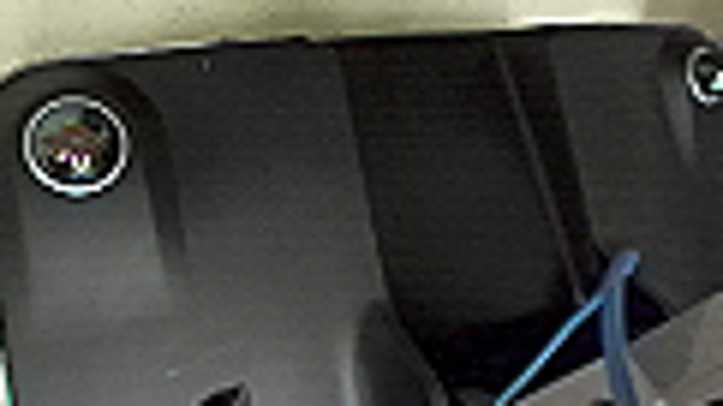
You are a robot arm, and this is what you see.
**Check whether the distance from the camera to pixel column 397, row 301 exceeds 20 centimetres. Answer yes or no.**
yes

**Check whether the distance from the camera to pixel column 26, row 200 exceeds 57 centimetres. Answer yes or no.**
no

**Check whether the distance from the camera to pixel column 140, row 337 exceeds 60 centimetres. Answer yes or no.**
no

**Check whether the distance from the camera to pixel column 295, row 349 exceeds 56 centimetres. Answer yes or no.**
no

